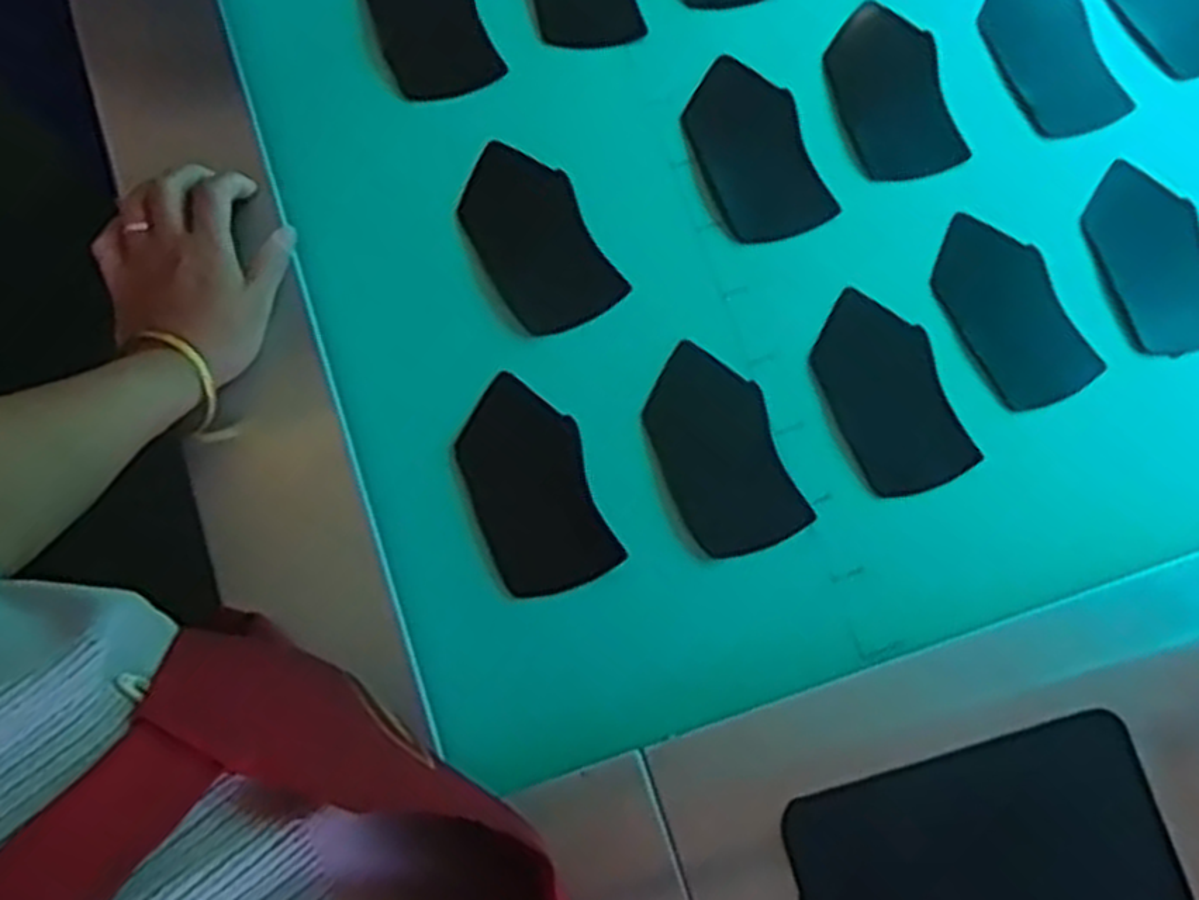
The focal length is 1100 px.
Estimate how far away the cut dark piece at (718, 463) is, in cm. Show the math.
Edges: (677, 345), (765, 549)
Real span: about 14.0 cm
Apparent span = sqrt((765 - 677)^2 + (549 - 345)^2) = 222 px
Distance from the camera = focal length * real span / apparent span = 1100 * 14.0 / 222 = 69.4 cm
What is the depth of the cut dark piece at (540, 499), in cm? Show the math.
Edges: (499, 373), (581, 585)
Real span: about 14.3 cm
Apparent span = sqrt((581 - 499)^2 + (585 - 373)^2) = 227 px
Distance from the camera = focal length * real span / apparent span = 1100 * 14.3 / 227 = 69.3 cm
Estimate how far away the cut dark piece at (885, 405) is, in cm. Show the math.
Edges: (845, 289), (937, 487)
Real span: about 14.1 cm
Apparent span = sqrt((937 - 845)^2 + (487 - 289)^2) = 218 px
Distance from the camera = focal length * real span / apparent span = 1100 * 14.1 / 218 = 71.1 cm
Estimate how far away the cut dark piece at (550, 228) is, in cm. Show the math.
Edges: (487, 144), (589, 321)
Real span: about 13.6 cm
Apparent span = sqrt((589 - 487)^2 + (321 - 144)^2) = 204 px
Distance from the camera = focal length * real span / apparent span = 1100 * 13.6 / 204 = 73.3 cm
